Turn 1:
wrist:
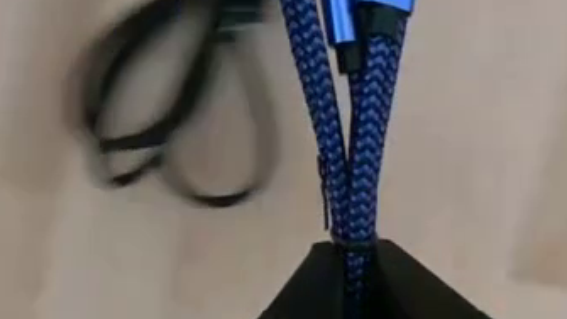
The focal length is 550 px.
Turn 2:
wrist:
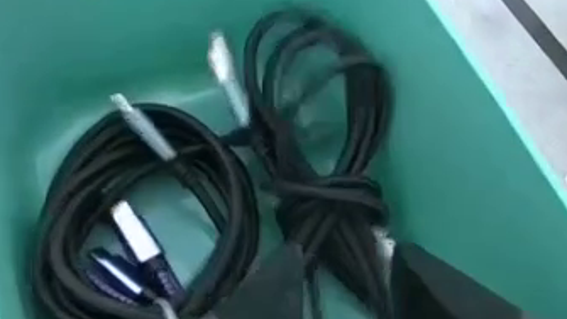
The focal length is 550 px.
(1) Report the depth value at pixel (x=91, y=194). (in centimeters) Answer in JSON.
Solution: {"estimate_cm": 17.5}
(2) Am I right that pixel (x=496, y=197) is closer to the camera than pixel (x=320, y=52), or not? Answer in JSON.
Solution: {"estimate": true}
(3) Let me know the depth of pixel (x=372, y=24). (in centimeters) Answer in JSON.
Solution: {"estimate_cm": 18.5}
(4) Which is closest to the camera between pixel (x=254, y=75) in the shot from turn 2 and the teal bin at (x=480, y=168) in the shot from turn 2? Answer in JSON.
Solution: {"estimate": "teal bin at (x=480, y=168) in the shot from turn 2"}
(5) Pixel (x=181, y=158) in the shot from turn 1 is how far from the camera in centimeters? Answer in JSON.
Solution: {"estimate_cm": 21.5}
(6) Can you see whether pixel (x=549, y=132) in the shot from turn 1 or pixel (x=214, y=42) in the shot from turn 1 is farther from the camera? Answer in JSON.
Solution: {"estimate": "pixel (x=549, y=132) in the shot from turn 1"}
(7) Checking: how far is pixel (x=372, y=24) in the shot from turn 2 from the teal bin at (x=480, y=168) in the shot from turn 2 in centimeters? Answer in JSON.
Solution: {"estimate_cm": 6.0}
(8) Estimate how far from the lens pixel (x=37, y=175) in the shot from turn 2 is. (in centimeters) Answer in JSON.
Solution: {"estimate_cm": 19.4}
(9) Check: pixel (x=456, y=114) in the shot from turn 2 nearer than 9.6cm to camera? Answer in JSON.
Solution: {"estimate": false}
